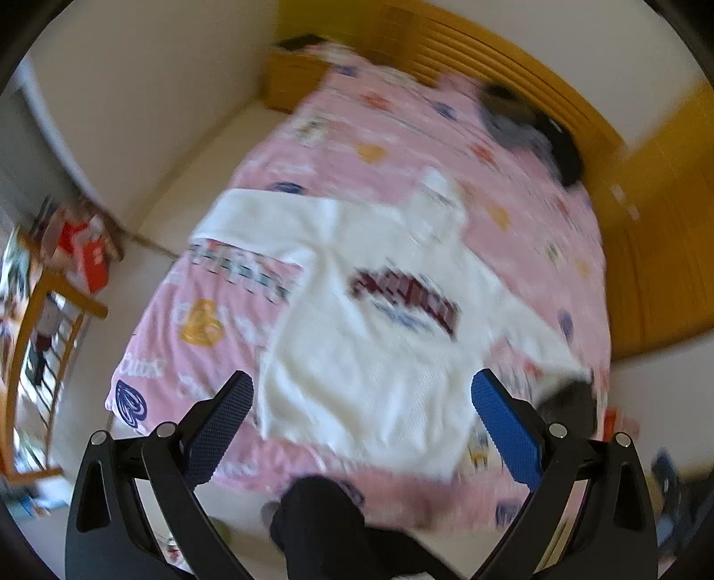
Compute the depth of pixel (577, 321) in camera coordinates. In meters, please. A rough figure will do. Close to 0.92m.
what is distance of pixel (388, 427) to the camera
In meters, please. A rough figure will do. 0.62m, roughly.
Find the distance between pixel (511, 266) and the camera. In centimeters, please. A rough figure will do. 91cm, roughly.
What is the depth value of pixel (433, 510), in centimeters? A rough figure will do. About 56cm.
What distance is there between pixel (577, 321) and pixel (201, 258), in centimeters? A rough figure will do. Just about 145cm.
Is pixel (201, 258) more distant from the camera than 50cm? Yes
